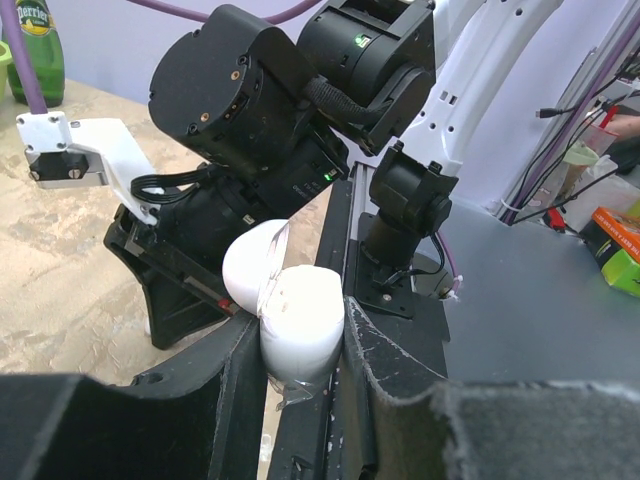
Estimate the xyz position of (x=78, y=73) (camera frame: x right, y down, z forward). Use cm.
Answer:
(-45.7, -31.3, 71.1)

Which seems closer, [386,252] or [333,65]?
[333,65]

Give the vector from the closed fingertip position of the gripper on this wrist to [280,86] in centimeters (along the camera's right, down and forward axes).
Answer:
(-1.4, -10.1, 4.3)

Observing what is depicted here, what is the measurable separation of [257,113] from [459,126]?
0.26 m

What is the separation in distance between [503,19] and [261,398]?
0.38m

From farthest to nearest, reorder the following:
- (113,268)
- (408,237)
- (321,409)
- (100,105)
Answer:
1. (100,105)
2. (408,237)
3. (113,268)
4. (321,409)

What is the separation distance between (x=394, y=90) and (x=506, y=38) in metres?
0.20

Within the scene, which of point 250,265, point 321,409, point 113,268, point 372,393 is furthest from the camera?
point 113,268

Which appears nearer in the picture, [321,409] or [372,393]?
[372,393]

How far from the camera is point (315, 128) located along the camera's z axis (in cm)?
22.2

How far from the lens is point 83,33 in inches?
26.51

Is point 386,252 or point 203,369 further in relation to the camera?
point 386,252

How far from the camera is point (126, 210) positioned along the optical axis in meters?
0.24

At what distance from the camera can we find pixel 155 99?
18.1cm

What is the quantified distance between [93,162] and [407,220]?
0.993 ft

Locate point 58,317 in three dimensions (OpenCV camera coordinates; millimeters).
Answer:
(-216, 60, 311)

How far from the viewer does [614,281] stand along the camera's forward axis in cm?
64.6

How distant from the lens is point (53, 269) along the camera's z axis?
346 mm

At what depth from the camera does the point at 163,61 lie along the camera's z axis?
0.18 metres

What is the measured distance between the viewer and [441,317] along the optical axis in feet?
1.48

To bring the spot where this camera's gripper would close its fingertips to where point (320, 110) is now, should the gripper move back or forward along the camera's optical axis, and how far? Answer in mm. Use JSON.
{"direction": "forward", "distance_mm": 67}

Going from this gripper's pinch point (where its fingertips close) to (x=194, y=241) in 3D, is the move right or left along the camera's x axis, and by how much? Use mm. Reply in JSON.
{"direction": "left", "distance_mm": 74}

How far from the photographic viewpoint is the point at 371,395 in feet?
0.20

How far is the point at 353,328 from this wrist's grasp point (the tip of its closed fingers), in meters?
0.04

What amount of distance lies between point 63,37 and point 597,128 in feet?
3.41

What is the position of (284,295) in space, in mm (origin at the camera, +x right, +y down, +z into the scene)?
(-12, 15, 110)

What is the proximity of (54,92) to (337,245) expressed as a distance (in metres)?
0.47
